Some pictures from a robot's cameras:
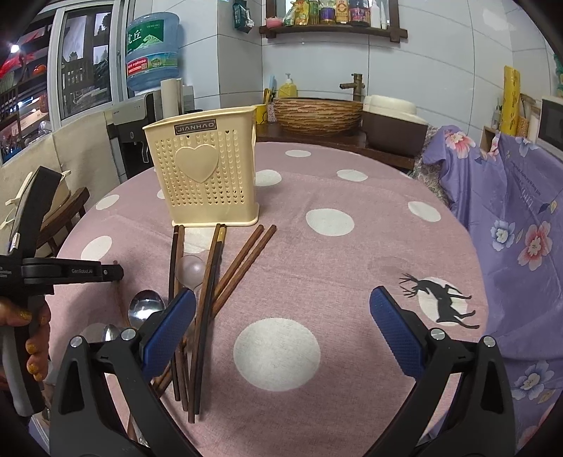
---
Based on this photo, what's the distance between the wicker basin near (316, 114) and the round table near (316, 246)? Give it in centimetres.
Around 59.9 cm.
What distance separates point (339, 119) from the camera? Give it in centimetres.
Depth: 69.8 cm.
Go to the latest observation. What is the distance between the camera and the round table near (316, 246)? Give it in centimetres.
Close to 26.4 cm.
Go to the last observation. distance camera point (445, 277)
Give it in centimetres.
About 20.8 cm from the camera.
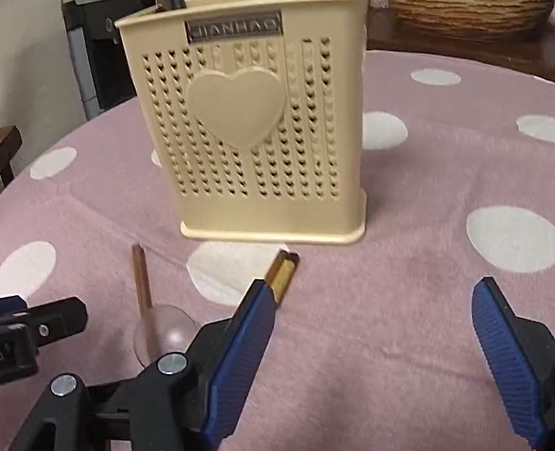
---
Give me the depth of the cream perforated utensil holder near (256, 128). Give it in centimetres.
I'd estimate 21.7 cm.
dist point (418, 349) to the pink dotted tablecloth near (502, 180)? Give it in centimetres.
My estimate is 17.6 cm.
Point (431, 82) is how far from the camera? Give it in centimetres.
46.9 cm, roughly.
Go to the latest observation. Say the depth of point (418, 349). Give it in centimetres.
Around 18.7 cm.
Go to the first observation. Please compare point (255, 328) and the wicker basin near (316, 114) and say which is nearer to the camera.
Point (255, 328) is closer to the camera.
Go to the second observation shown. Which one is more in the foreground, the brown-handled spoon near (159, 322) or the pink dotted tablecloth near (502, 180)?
The brown-handled spoon sits closer.
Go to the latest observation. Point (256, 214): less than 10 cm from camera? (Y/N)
N
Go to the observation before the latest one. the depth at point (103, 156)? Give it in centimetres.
Close to 74.8 cm.
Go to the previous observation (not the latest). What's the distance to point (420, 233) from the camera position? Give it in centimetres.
About 28.1 cm.
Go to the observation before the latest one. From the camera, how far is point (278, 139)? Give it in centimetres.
About 75.3 cm from the camera.
